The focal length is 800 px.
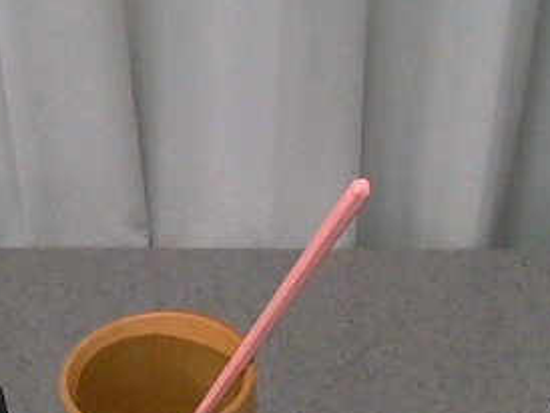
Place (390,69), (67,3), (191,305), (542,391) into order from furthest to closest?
(390,69)
(191,305)
(67,3)
(542,391)

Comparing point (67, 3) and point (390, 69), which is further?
point (390, 69)

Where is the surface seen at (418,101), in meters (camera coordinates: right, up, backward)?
(0.110, 0.081, -0.621)

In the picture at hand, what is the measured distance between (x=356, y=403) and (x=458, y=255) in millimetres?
198

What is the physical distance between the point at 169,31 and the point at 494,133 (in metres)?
0.257

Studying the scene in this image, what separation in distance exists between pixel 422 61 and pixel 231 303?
0.231 meters

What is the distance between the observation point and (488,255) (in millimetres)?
647

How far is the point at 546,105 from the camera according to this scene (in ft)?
2.113

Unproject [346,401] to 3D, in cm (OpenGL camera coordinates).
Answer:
(4.4, -12.2, -49.4)

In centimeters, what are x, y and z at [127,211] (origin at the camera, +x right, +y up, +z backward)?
(-11.7, -0.4, -63.5)

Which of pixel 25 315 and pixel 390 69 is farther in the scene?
pixel 390 69

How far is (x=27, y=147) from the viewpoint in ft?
1.949

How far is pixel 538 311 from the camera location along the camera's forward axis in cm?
58.0

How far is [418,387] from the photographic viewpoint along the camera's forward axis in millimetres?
506

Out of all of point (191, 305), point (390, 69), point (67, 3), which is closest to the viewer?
point (67, 3)

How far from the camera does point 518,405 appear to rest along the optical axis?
494mm

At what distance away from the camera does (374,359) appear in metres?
0.531

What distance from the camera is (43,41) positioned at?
550 mm

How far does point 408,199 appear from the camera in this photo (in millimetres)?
663

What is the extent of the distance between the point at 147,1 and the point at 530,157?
1.100ft

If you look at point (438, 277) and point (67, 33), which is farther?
point (438, 277)

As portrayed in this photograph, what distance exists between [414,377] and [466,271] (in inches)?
5.45

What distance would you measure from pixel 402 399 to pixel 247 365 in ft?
0.643
